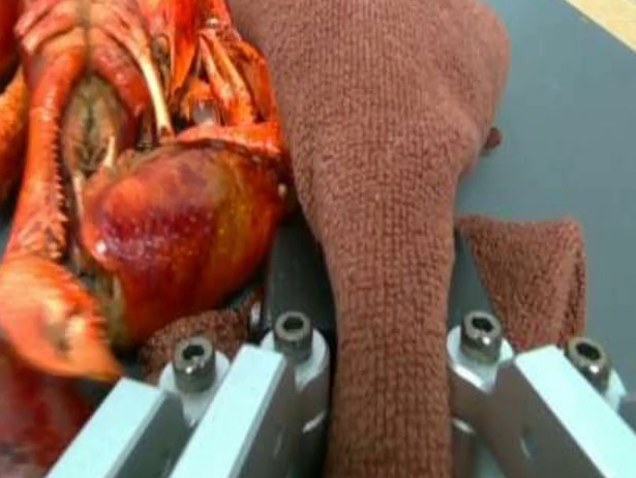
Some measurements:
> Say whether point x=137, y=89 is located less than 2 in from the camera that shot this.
No
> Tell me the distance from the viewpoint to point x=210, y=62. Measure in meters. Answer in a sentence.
The depth of point x=210, y=62 is 0.145 m.
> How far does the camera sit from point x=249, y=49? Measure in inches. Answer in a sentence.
Point x=249, y=49 lies at roughly 5.8 in from the camera.
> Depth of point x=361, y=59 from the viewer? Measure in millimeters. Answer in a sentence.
The range from the camera to point x=361, y=59 is 123 mm.
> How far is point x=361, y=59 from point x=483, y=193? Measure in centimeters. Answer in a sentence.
distance from point x=361, y=59 to point x=483, y=193 is roughly 8.0 cm
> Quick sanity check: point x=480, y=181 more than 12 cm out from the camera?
Yes
